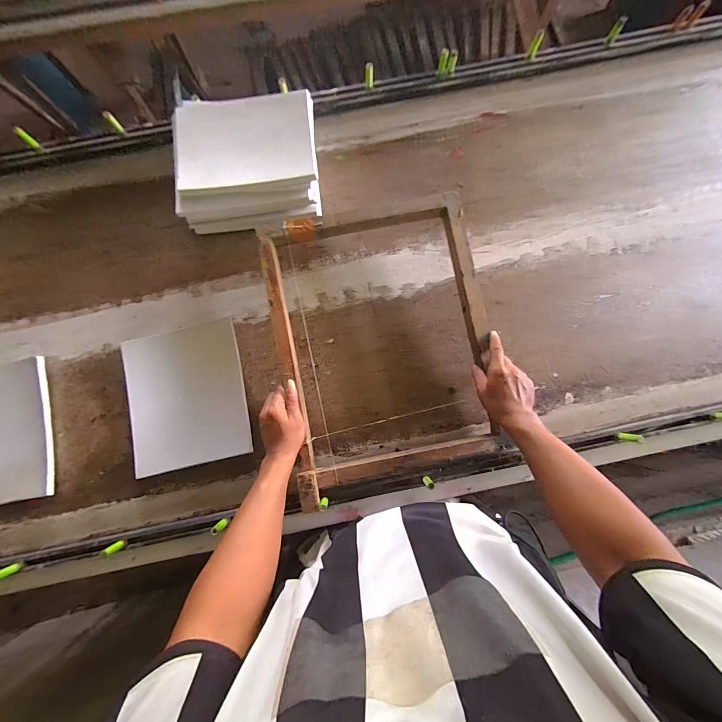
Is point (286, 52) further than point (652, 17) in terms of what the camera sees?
No

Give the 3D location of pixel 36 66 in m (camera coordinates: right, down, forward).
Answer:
(-1.284, -1.163, 1.259)

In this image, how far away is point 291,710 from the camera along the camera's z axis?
0.230 metres

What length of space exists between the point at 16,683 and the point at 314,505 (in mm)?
1397

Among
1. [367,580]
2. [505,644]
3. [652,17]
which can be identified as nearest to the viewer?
[505,644]

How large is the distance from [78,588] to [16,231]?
4.412 feet

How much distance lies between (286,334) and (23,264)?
0.584m

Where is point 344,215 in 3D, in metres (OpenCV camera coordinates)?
(-0.031, -0.275, 0.602)

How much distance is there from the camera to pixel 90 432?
0.627 metres

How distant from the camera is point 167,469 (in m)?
0.617

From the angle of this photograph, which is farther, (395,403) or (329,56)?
(329,56)

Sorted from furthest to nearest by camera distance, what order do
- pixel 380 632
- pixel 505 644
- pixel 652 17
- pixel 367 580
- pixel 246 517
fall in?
pixel 652 17, pixel 246 517, pixel 367 580, pixel 380 632, pixel 505 644

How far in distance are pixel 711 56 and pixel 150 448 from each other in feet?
4.759

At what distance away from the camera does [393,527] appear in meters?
0.442

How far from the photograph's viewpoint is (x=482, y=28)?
1.074 m

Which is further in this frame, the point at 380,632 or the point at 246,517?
the point at 246,517

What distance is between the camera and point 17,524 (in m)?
0.592

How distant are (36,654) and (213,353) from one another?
54.90 inches

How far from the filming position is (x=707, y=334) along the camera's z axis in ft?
2.073

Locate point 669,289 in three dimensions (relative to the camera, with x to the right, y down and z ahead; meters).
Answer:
(0.651, -0.151, 0.674)

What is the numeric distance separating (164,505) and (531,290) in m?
0.838

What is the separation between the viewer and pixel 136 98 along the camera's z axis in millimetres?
1020

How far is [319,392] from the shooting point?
0.626 metres
